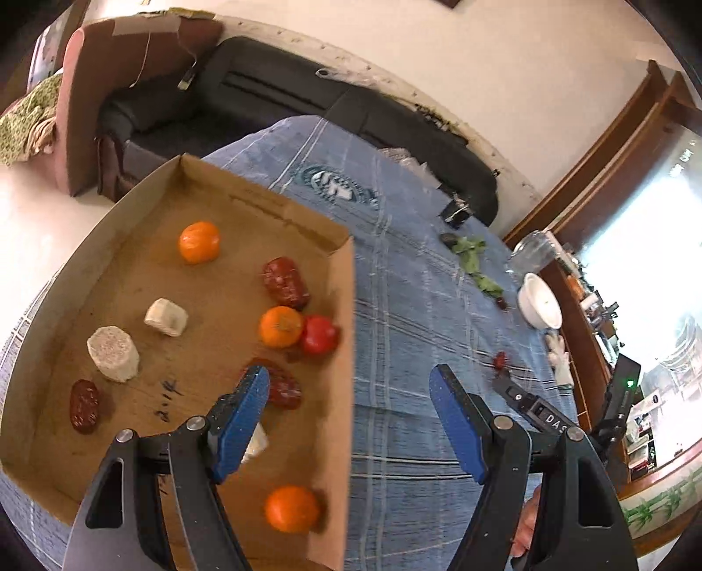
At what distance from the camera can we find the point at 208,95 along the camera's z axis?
96.6 cm

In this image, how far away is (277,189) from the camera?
0.311 meters

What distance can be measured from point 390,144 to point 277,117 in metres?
0.579

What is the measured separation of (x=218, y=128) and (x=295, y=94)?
412 mm

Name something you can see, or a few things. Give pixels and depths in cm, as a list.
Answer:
- shallow cardboard tray (347, 334): 20.8 cm
- red tomato-like fruit (320, 335): 20.2 cm
- dark sofa (272, 88): 102.7 cm

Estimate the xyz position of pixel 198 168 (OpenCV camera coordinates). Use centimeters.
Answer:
(-15.0, -12.7, 21.5)

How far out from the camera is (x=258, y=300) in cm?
21.3

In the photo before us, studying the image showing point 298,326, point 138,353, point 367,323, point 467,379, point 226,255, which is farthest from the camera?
point 467,379

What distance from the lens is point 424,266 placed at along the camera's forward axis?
0.394 m

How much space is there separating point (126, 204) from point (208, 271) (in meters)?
0.095

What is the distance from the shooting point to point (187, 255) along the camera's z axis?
7.06 inches

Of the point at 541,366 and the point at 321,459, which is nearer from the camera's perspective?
the point at 321,459

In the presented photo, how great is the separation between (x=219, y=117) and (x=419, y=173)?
104.0cm

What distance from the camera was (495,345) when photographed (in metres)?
0.380

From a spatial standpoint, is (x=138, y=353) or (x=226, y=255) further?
(x=226, y=255)

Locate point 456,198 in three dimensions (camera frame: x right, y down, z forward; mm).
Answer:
(249, -226, 565)

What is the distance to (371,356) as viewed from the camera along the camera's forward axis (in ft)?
0.822

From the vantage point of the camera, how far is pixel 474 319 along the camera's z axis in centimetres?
38.5
